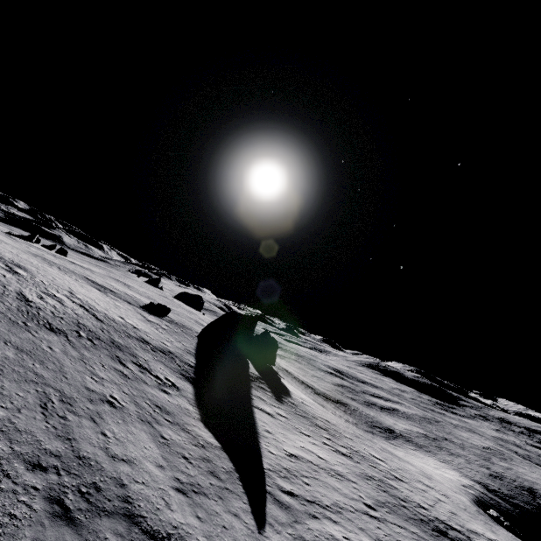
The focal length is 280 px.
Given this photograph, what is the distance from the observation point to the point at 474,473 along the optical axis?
65.8 meters

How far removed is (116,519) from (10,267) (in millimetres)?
21779

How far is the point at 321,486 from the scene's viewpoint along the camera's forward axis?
15585 millimetres

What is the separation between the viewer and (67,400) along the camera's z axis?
1104 cm

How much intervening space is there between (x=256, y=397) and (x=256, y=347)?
83.1 ft

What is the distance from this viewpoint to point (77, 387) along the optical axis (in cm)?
1217

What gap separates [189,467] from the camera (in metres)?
11.6

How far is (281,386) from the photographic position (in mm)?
36736

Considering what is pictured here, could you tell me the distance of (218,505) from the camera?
10.5 metres

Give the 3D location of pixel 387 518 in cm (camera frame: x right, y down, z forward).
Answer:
(636, 1357, 1548)

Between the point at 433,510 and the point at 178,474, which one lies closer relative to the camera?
the point at 178,474

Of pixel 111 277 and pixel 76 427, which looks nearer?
pixel 76 427

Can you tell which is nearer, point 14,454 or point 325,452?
point 14,454

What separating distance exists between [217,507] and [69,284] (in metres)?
25.3

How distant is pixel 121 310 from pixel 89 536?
24.5 m

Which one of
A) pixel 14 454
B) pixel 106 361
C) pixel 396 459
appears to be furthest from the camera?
pixel 396 459

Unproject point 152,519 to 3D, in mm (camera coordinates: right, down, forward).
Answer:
(-3539, 7483, 8452)

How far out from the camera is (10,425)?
27.8 feet

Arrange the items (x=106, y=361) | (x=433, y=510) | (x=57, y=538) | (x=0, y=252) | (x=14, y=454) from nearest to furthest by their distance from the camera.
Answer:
(x=57, y=538) < (x=14, y=454) < (x=106, y=361) < (x=433, y=510) < (x=0, y=252)

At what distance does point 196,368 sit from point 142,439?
1324 cm

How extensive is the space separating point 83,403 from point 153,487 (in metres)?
4.56

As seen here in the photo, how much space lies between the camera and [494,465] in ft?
256

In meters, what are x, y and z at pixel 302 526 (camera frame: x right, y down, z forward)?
(1.31, 10.61, 11.71)
